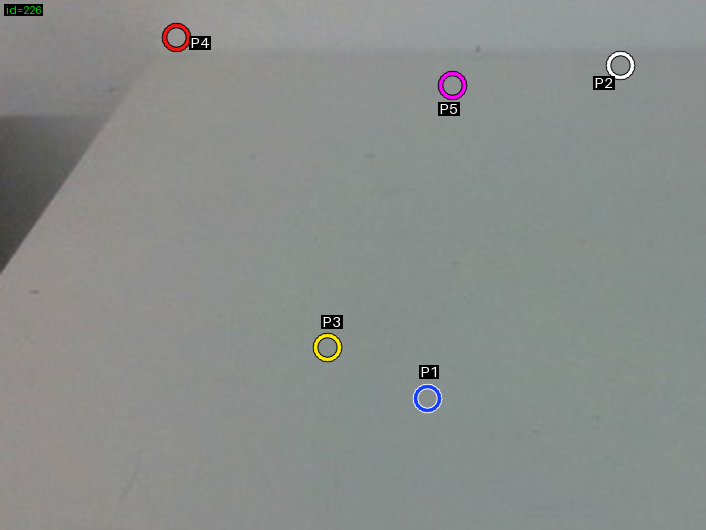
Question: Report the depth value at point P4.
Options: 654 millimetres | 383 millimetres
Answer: 654 millimetres

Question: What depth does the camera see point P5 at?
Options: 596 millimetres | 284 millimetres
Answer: 596 millimetres

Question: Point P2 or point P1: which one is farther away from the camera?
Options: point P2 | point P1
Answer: point P2

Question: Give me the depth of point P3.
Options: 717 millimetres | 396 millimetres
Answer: 396 millimetres

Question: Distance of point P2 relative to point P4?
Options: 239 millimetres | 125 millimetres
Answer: 239 millimetres

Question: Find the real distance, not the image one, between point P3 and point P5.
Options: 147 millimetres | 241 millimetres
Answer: 241 millimetres

